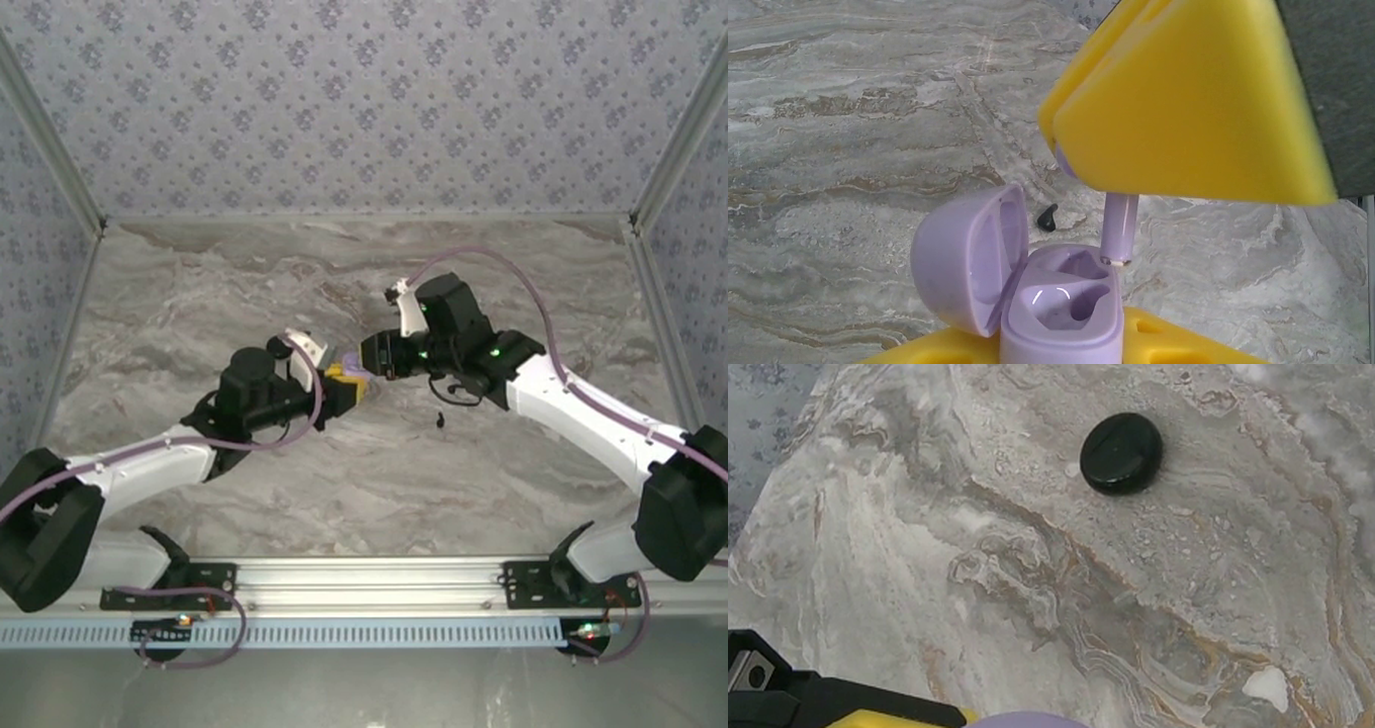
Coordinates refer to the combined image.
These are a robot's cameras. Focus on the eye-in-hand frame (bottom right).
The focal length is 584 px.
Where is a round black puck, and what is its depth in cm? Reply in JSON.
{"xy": [1122, 452], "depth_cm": 32.6}
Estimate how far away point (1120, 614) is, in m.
0.320
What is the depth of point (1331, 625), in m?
0.259
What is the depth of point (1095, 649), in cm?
32.3
